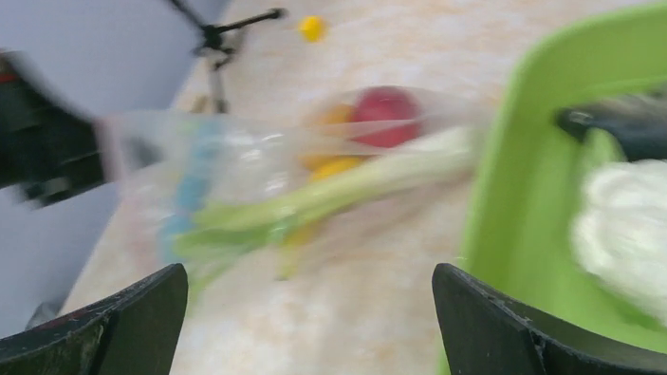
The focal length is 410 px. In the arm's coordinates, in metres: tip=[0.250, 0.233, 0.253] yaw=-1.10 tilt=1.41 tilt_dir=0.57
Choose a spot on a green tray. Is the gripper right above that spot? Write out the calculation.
Green tray: at (643, 46)
Spot straight below the gripper: (466, 366)
Offset right in the image ≈ 0.183 m
Offset up in the image ≈ 0.210 m
Image right, in the arm's axes = (cos(yaw), sin(yaw)) = (cos(-1.10), sin(-1.10)) = (0.454, -0.891)
Image up, in the arm's axes = (-sin(yaw), cos(yaw)) = (0.891, 0.454)
Move = offset right · image right + offset up · image up = 0.183 · (0.454, -0.891) + 0.210 · (0.891, 0.454) = (0.270, -0.068) m
New position = tip + move = (0.250, 0.233) + (0.270, -0.068) = (0.520, 0.165) m
Length of the move = √(0.270² + (-0.068)²) = 0.278 m
Lined up (within 0.02 m)? 0.278 ≥ 0.02, so no
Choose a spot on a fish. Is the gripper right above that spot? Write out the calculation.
Fish: at (662, 121)
Spot straight below the gripper: (466, 366)
Offset right in the image ≈ 0.175 m
Offset up in the image ≈ 0.145 m
Image right, in the arm's axes = (cos(yaw), sin(yaw)) = (cos(-1.10), sin(-1.10)) = (0.454, -0.891)
Image up, in the arm's axes = (-sin(yaw), cos(yaw)) = (0.891, 0.454)
Move = offset right · image right + offset up · image up = 0.175 · (0.454, -0.891) + 0.145 · (0.891, 0.454) = (0.209, -0.090) m
New position = tip + move = (0.250, 0.233) + (0.209, -0.090) = (0.459, 0.143) m
Length of the move = √(0.209² + (-0.090)²) = 0.228 m
Lined up (within 0.02 m)? 0.228 ≥ 0.02, so no
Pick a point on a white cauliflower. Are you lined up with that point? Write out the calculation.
White cauliflower: at (648, 222)
Spot straight below the gripper: (466, 366)
Offset right in the image ≈ 0.134 m
Offset up in the image ≈ 0.056 m
Image right, in the arm's axes = (cos(yaw), sin(yaw)) = (cos(-1.10), sin(-1.10)) = (0.454, -0.891)
Image up, in the arm's axes = (-sin(yaw), cos(yaw)) = (0.891, 0.454)
Move = offset right · image right + offset up · image up = 0.134 · (0.454, -0.891) + 0.056 · (0.891, 0.454) = (0.111, -0.094) m
New position = tip + move = (0.250, 0.233) + (0.111, -0.094) = (0.361, 0.139) m
Length of the move = √(0.111² + (-0.094)²) = 0.145 m
Lined up (within 0.02 m)? 0.145 ≥ 0.02, so no
